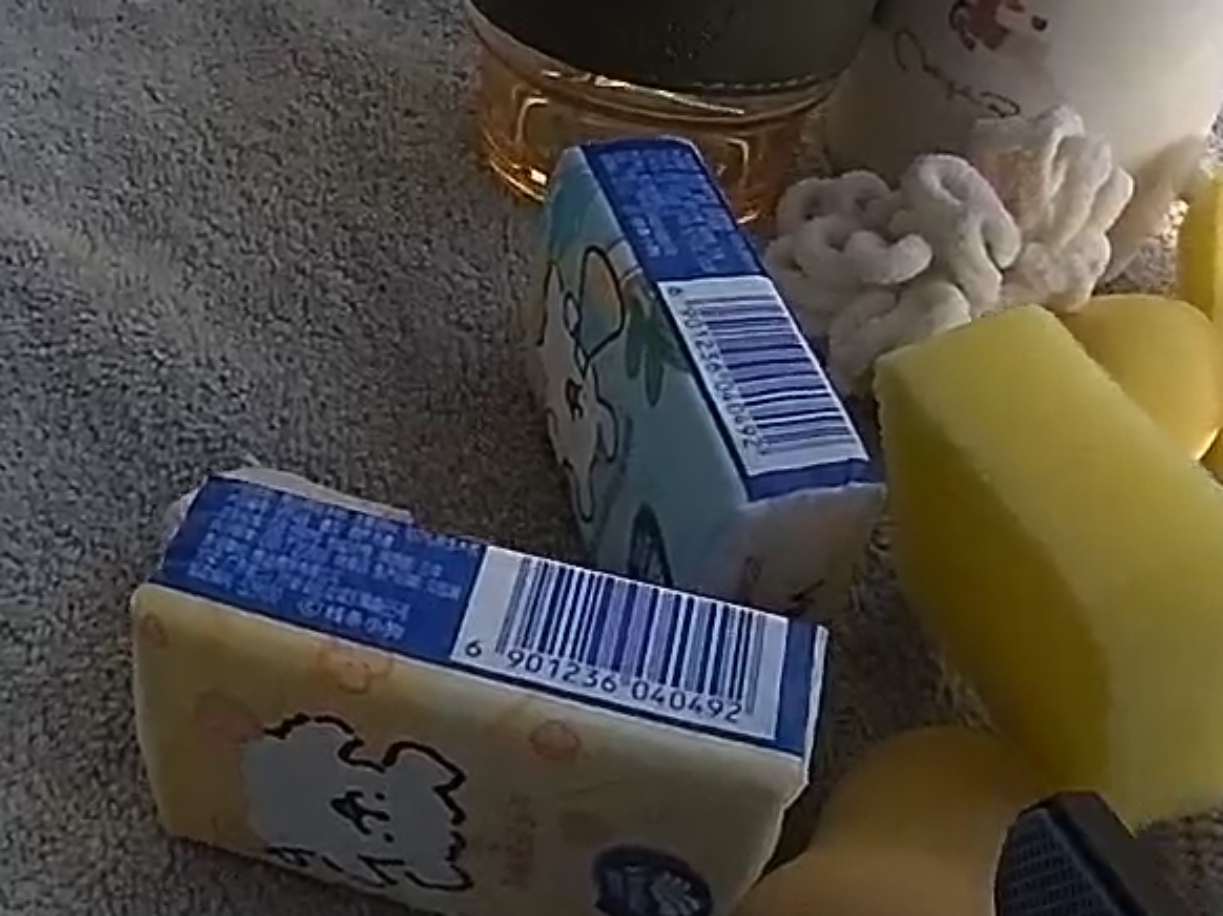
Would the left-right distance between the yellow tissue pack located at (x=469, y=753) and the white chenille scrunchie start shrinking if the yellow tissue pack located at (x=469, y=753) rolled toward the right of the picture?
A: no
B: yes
B
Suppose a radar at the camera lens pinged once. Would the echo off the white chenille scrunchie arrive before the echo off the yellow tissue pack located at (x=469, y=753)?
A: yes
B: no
B
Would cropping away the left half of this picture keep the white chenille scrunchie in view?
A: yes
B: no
A
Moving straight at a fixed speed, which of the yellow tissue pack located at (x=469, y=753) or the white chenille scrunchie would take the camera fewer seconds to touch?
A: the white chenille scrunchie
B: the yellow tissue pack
B
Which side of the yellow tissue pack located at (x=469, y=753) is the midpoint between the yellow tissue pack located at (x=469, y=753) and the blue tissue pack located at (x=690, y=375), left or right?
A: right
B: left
A
